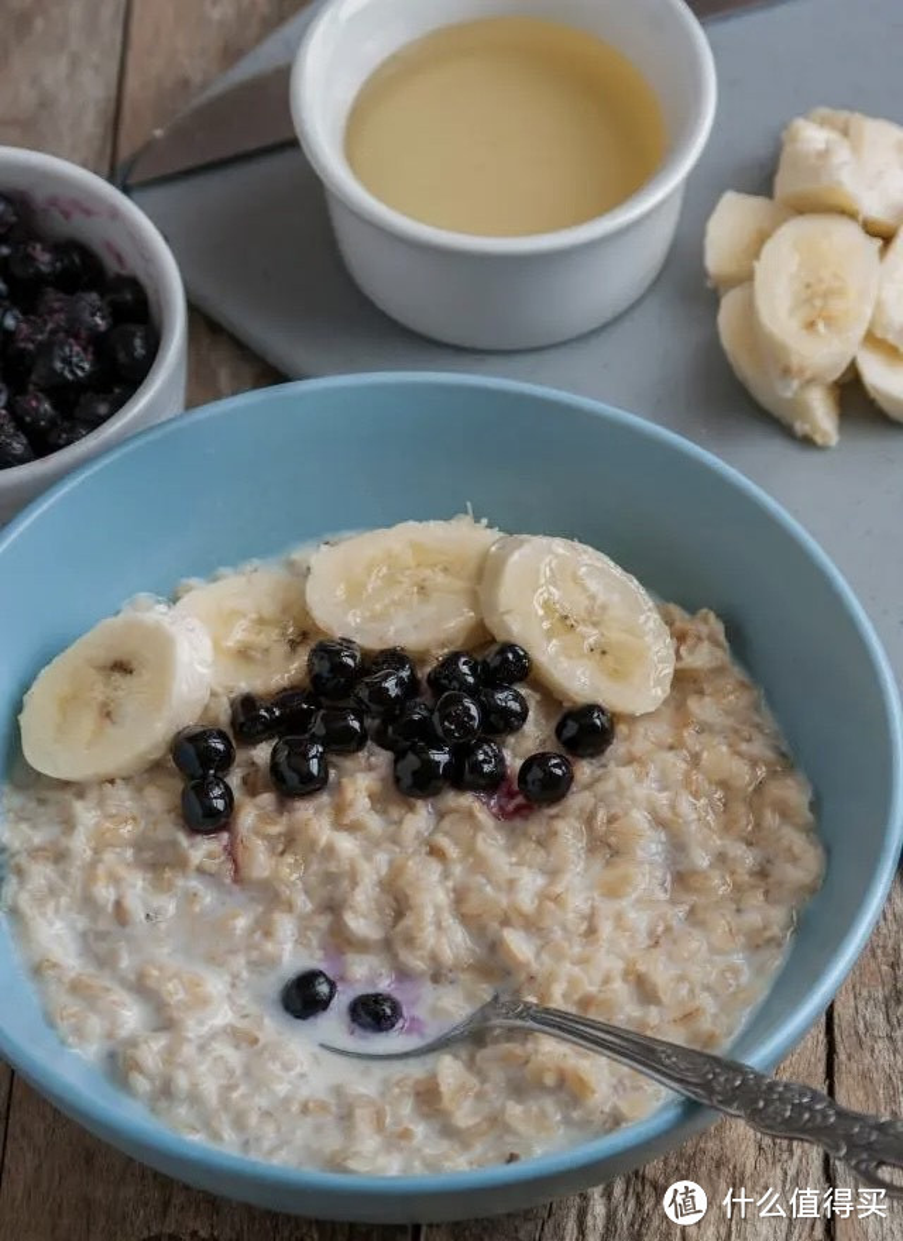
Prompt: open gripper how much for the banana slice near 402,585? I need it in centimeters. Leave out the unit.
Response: 3.3

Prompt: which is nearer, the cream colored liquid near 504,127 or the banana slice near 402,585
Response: banana slice

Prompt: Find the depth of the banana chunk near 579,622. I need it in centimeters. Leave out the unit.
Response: 44.4

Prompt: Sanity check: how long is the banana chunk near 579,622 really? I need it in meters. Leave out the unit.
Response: 0.042

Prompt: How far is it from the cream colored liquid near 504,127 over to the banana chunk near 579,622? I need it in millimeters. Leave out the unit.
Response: 132

